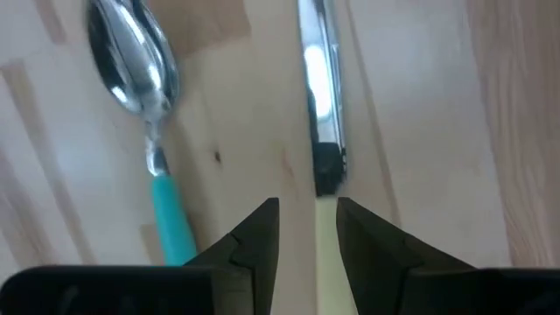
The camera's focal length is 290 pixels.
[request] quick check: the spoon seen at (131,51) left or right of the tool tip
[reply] Going by the photo, left.
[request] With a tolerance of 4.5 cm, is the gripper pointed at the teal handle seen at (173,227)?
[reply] No.
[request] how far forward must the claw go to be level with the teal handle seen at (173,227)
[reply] Close to 2.0 cm.
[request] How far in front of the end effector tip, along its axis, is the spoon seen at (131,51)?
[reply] I'd say 3.5 cm.
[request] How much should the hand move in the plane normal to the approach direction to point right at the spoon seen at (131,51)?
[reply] Move 7.6 cm left and 5.6 cm up.
